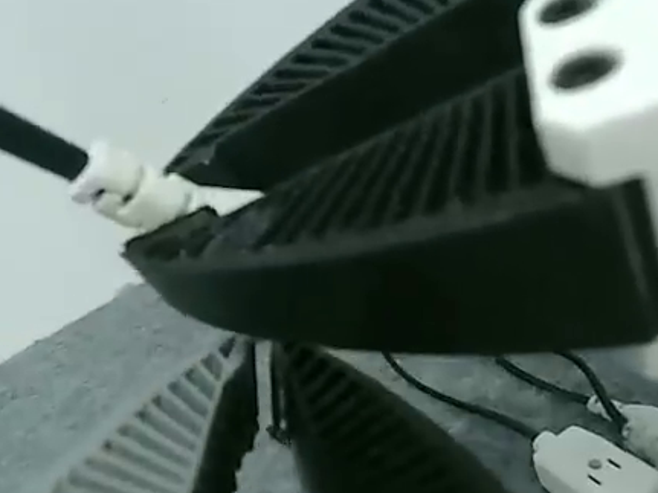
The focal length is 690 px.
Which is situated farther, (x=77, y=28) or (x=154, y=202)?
(x=77, y=28)

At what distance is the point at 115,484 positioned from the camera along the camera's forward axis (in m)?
0.09

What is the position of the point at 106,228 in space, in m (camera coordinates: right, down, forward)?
(-0.172, -0.014, 0.532)

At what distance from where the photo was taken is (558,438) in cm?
31.5

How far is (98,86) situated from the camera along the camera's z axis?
500 mm

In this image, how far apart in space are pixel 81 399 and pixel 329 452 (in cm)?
39.2

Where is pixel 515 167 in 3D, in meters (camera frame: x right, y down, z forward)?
(0.017, -0.007, 0.063)

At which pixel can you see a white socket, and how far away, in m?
(596, 483), 0.290 m

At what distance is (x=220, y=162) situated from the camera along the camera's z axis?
0.372 feet

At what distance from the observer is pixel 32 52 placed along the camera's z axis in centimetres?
46.4

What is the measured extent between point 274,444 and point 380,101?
30.1 cm

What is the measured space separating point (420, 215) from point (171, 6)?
0.51 metres

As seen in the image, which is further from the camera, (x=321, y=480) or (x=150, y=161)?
(x=150, y=161)

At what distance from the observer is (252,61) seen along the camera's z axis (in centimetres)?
58.3

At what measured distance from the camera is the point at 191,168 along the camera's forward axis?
0.372 feet

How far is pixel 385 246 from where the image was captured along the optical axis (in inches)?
2.62

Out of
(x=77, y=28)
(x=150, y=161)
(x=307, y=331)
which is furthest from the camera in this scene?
(x=150, y=161)

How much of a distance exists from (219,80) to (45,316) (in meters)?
0.23
